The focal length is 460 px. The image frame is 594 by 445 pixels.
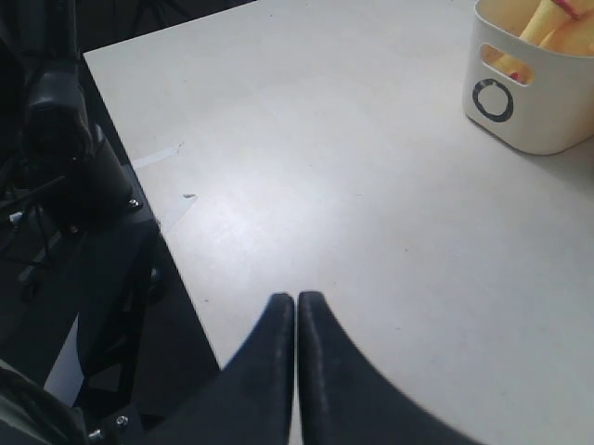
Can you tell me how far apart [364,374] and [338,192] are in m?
0.49

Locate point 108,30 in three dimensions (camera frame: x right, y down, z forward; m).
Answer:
(-0.635, -0.590, 1.565)

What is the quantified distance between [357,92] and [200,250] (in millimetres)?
354

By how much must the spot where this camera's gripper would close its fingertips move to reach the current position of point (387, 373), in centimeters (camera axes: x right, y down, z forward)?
(8.2, 11.8, 28.6)

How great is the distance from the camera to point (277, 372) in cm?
7.9

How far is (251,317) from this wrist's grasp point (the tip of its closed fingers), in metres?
0.35

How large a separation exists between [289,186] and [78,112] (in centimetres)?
25.3

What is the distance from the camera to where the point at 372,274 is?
0.48m

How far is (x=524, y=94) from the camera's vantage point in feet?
1.71

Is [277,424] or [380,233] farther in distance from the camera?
[380,233]

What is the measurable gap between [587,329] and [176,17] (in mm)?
1426

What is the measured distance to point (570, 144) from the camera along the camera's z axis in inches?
22.17

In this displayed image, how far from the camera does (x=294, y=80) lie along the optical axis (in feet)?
2.44

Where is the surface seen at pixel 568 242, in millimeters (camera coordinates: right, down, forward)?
(286, 41, 484)

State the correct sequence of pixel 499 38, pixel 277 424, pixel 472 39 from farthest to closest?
1. pixel 472 39
2. pixel 499 38
3. pixel 277 424

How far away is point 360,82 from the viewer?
2.362ft

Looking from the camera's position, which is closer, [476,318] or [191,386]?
[476,318]

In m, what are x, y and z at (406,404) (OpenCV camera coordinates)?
(0.017, 0.030, 0.069)

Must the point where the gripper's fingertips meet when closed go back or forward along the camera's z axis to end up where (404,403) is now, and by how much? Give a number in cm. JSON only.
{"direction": "back", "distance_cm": 5.1}

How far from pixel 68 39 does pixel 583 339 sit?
531mm

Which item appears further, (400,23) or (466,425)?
(400,23)

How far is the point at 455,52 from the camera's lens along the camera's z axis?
0.75 m

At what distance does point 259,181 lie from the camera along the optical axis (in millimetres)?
589

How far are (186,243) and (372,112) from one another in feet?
1.07

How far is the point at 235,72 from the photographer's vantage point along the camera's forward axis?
775mm

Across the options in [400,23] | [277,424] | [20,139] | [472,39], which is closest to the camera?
[277,424]

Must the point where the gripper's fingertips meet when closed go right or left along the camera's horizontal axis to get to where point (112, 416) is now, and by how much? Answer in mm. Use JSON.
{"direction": "left", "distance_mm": 147}
